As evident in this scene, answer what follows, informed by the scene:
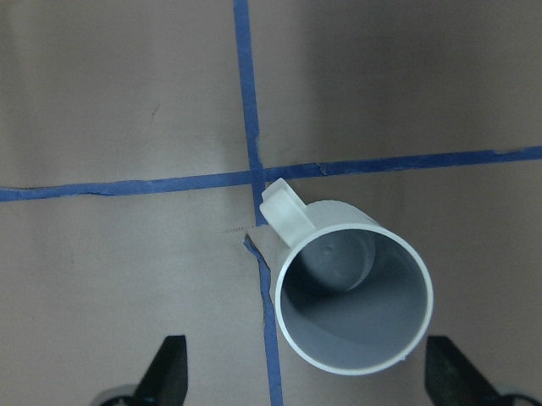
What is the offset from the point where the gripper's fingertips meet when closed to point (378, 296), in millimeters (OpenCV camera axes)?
(57, 3, 97)

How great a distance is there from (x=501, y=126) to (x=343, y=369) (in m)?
0.20

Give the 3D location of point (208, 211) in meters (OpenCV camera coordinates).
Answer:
(-0.048, 0.005, 0.290)

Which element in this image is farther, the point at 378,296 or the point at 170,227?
the point at 170,227

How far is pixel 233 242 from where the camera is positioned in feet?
0.96

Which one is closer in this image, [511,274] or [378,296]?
[378,296]

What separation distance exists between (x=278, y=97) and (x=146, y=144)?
0.10 metres

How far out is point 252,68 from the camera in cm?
27.4

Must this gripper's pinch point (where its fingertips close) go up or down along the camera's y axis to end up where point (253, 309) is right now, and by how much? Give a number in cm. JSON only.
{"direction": "down", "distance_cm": 2.4}

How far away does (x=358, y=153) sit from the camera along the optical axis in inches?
11.19

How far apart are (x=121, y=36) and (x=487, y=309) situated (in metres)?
0.34

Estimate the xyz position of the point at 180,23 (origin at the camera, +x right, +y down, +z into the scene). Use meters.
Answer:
(-0.063, -0.124, 0.269)

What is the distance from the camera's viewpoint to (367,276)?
0.946 feet

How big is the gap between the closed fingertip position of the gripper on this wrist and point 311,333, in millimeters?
76

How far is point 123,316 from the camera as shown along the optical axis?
11.91 inches

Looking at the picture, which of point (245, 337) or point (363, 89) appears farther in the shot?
point (245, 337)

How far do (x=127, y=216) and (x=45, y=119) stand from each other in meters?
0.09

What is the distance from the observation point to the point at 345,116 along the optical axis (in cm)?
28.0

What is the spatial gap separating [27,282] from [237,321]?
0.16 m

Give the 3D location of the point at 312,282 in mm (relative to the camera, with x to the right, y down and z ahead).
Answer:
(29, 59, 296)

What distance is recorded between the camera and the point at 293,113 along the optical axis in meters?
0.28

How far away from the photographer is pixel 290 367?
311 mm

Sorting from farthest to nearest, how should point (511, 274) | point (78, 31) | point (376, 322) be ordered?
point (511, 274), point (78, 31), point (376, 322)

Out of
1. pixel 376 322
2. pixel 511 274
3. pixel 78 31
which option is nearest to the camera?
pixel 376 322

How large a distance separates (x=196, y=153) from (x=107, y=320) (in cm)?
14.7

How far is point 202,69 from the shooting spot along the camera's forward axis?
0.898ft

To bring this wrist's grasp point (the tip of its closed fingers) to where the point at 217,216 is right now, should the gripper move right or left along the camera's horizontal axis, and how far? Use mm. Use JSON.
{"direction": "left", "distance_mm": 54}
